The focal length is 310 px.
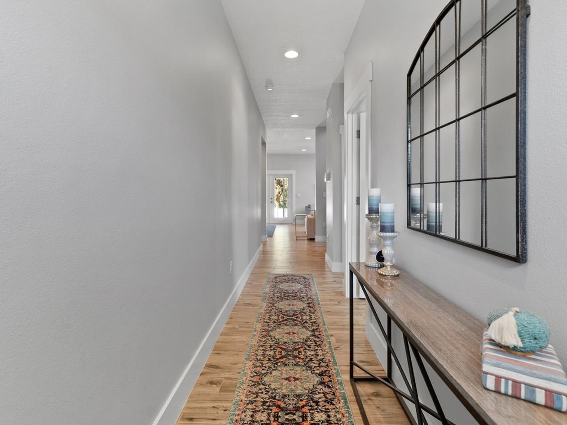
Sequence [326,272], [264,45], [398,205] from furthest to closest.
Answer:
1. [326,272]
2. [264,45]
3. [398,205]

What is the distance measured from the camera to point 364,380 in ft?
6.10

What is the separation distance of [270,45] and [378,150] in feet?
5.83

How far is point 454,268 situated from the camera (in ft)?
4.01

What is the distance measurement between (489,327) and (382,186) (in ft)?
4.65

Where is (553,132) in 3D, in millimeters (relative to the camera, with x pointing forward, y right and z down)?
(748, 662, -198)

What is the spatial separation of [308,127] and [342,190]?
3513 millimetres

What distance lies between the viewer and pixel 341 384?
5.94 ft

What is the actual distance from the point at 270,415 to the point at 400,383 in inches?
28.8

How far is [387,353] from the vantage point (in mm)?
1836

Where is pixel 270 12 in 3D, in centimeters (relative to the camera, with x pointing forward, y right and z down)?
(253, -11, -167)

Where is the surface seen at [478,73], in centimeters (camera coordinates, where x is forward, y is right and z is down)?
(102, 66, -47)

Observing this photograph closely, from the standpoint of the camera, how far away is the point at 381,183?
2096 mm

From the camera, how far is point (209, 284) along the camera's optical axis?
2167 millimetres

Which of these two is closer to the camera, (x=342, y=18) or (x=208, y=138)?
(x=208, y=138)

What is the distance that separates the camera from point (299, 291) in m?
3.50

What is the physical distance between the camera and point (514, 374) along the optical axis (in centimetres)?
64

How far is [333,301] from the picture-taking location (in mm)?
3181

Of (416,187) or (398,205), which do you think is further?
(398,205)

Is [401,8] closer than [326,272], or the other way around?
[401,8]

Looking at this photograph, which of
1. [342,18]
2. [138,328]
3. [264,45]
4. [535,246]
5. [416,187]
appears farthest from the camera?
[264,45]

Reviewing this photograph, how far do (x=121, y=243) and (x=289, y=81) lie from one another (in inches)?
145

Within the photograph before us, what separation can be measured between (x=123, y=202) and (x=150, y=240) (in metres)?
0.24
